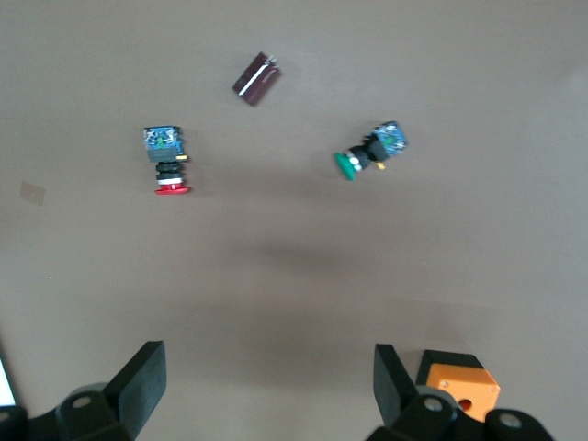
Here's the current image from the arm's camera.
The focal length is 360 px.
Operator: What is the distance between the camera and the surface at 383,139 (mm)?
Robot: 401 millimeters
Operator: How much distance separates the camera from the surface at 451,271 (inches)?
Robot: 18.5 inches
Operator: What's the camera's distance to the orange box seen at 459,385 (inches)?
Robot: 17.6 inches
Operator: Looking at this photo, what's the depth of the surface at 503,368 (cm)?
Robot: 51.0 centimeters
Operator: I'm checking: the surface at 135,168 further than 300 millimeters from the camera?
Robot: yes
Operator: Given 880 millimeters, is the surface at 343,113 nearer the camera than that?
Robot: yes
